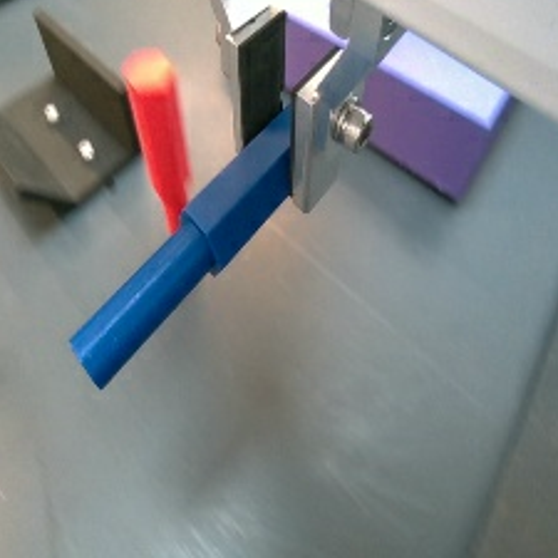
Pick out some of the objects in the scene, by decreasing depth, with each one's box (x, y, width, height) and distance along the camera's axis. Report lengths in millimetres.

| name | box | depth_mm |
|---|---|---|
| purple block | [285, 20, 226, 181] | 248 |
| red plastic peg | [122, 50, 69, 183] | 175 |

